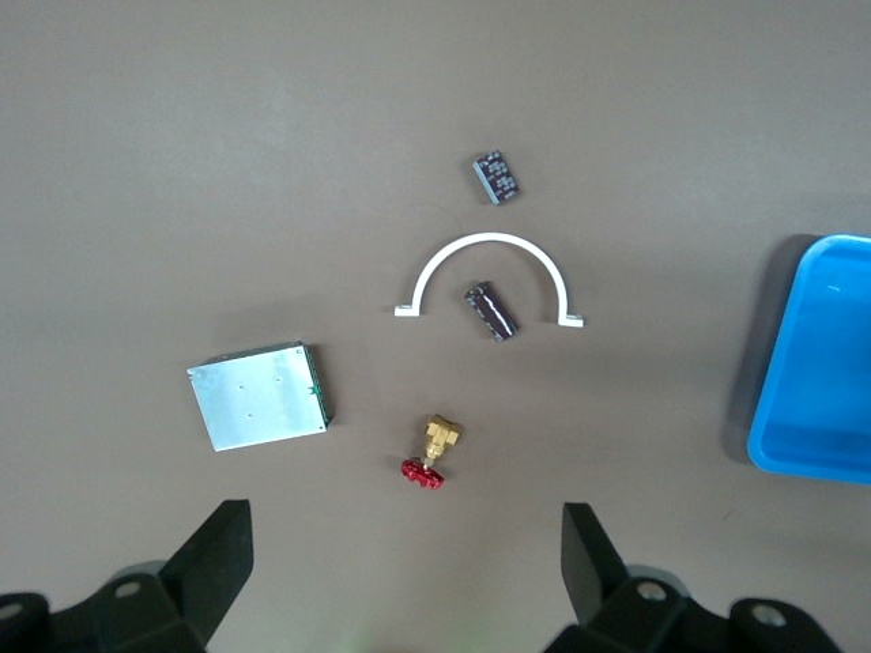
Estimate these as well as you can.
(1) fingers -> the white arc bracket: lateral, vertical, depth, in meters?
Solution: Left: 0.025 m, then up: 0.052 m, then forward: 0.394 m
